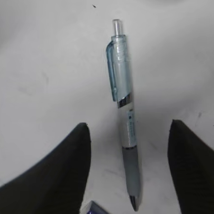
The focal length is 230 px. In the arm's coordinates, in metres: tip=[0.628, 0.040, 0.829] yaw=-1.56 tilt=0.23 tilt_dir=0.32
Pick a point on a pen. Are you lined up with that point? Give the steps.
Pen: at (124, 109)
Spot straight below the gripper: (133, 114)
Gap right in the image ≈ -0.006 m
Gap up in the image ≈ 0.004 m
Image right, in the arm's axes = (cos(yaw), sin(yaw)) = (cos(-1.56), sin(-1.56)) = (0.011, -1.000)
Image up, in the arm's axes = (-sin(yaw), cos(yaw)) = (1.000, 0.011)
Move = gap right × image right + gap up × image up = -0.006 × (0.011, -1.000) + 0.004 × (1.000, 0.011) = (0.004, 0.006) m
Goal = tip + move = (0.628, 0.040) + (0.004, 0.006) = (0.632, 0.046) m
Length of the move = √(0.004² + 0.006²) = 0.007 m
Lined up (within 0.02 m)? 0.007 < 0.02, so yes
